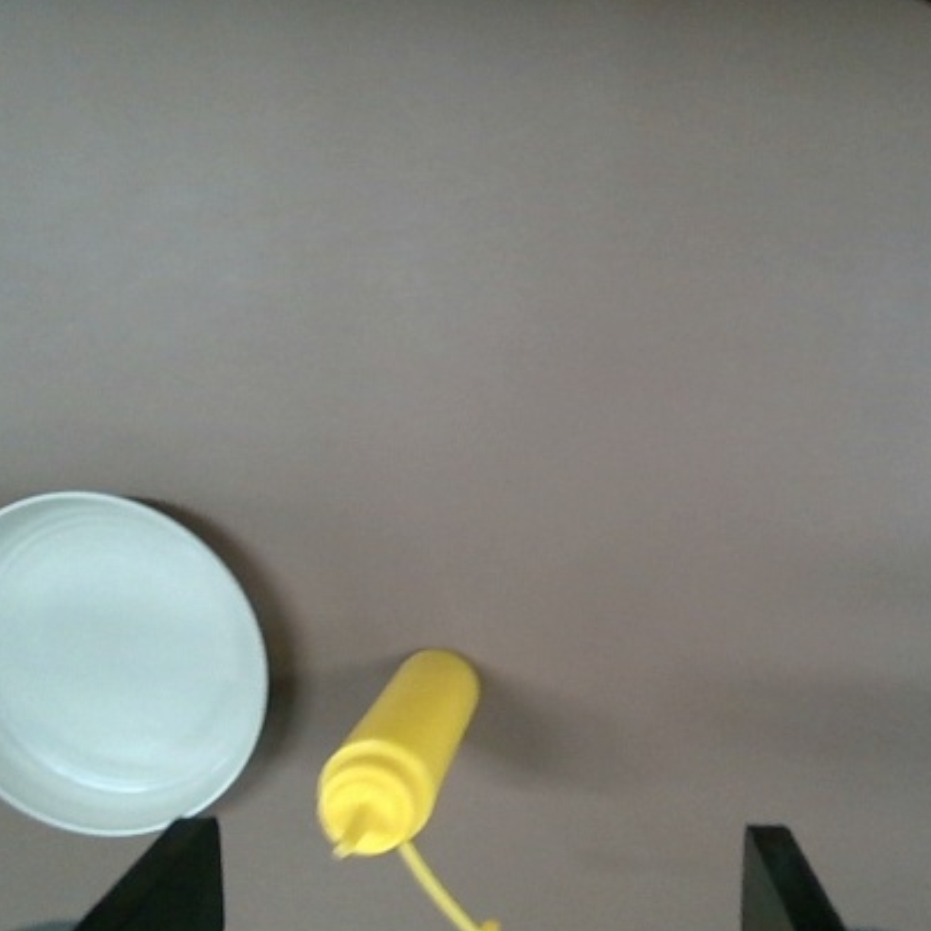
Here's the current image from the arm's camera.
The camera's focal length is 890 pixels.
gripper tip distance to the cream-white plate at <90, 642>: 17 inches.
the yellow squeeze bottle at <382, 780> z-depth: 14 inches.
the yellow squeeze bottle at <382, 780> offset left or right: Left: 2 inches.
